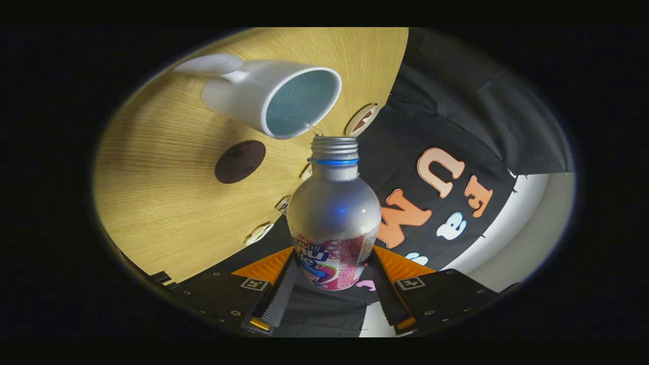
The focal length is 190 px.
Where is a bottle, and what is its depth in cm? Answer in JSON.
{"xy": [333, 218], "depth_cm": 9.5}
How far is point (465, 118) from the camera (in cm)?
62.0
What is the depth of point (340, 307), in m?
0.74
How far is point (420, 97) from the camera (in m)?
0.67
